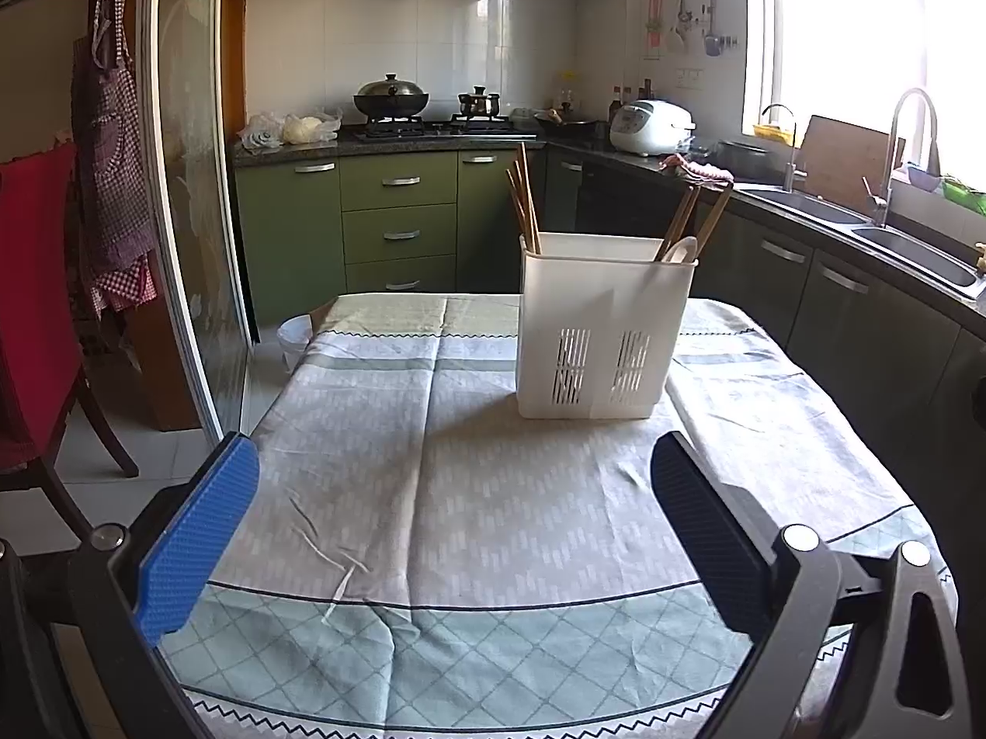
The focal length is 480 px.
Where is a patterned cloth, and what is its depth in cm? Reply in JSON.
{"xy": [446, 579], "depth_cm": 27.4}
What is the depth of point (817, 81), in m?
1.22
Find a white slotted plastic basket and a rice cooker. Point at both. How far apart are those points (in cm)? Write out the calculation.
White slotted plastic basket: at (602, 310), depth: about 37.1 cm
Rice cooker: at (644, 127), depth: about 156.0 cm
Gap in the image plane: about 87.1 cm
Depth gap = 156.0 - 37.1 = 118.9 cm
Straight-line distance = sqrt(gap in the image plane^2 + depth gap^2) = sqrt(87.1^2 + 118.9^2) = 147.4 cm
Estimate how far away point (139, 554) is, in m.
0.06
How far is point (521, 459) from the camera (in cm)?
38.0
